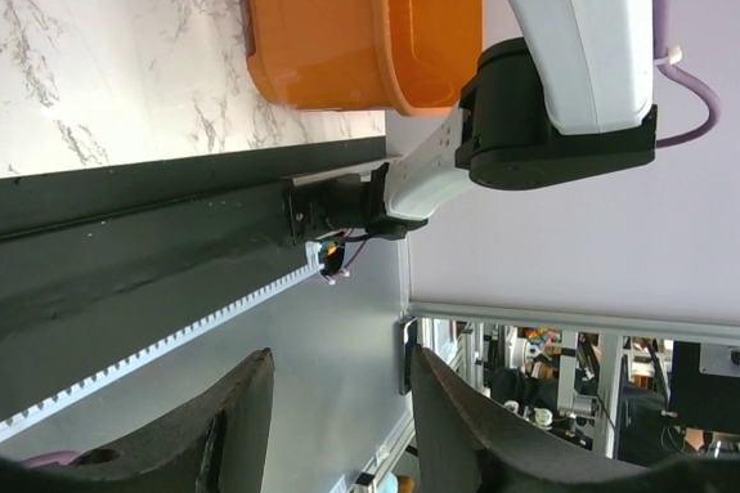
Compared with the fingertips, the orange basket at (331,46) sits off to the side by 1 cm left.
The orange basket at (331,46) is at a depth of 47 cm.
